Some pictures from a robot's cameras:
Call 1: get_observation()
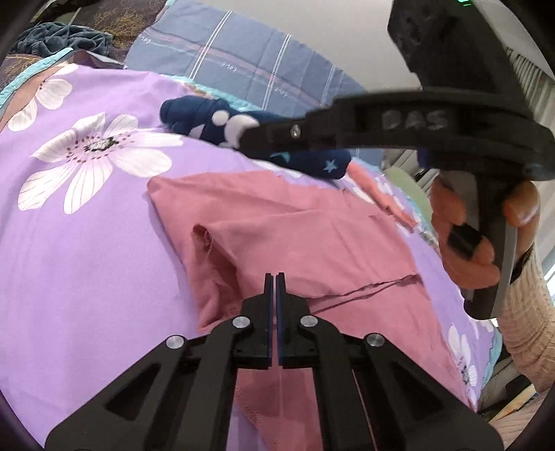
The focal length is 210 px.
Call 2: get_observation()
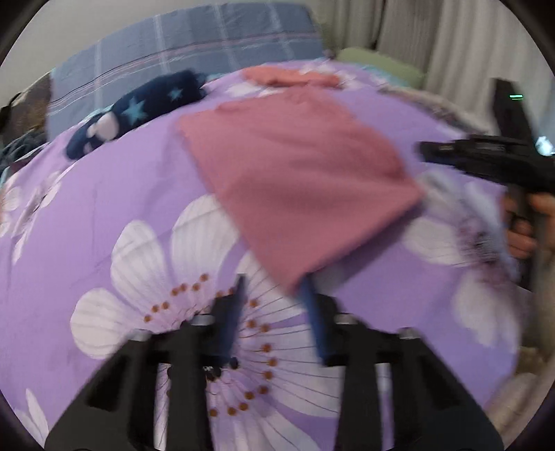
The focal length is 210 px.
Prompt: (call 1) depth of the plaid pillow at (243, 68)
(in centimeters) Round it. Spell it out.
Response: Sixty-seven centimetres.

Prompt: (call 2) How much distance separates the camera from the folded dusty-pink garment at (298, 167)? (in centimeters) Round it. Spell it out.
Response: Twenty centimetres.

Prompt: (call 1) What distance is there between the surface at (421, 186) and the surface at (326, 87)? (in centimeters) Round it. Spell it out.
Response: Ninety-five centimetres.

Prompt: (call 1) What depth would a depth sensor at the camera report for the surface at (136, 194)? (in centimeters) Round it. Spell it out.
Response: Seventeen centimetres.

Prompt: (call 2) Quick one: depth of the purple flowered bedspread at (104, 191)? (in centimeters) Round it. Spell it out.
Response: Twenty centimetres.

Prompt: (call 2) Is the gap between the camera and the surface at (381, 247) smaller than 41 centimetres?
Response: Yes.

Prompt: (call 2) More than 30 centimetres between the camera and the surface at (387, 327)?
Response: No.

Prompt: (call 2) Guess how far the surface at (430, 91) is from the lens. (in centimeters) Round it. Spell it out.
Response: Seventy-seven centimetres.

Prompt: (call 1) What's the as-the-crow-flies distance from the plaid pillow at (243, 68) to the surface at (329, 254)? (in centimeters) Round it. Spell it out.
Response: Eighty-one centimetres.

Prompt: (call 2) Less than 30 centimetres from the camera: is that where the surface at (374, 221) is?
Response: Yes.

